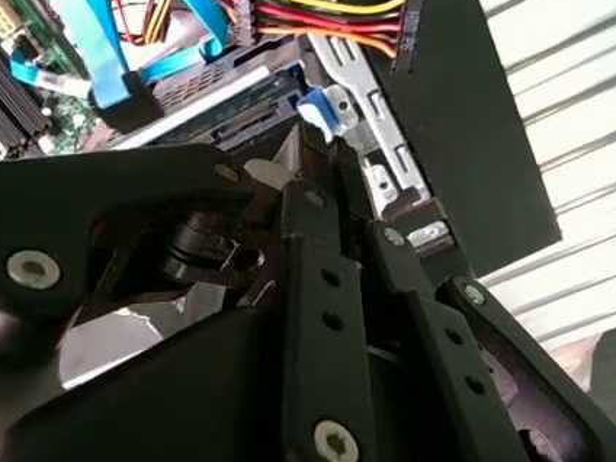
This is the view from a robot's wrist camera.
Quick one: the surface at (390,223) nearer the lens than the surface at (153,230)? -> no
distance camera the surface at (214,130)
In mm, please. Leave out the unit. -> 208
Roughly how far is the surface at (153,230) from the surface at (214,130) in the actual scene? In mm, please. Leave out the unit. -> 108
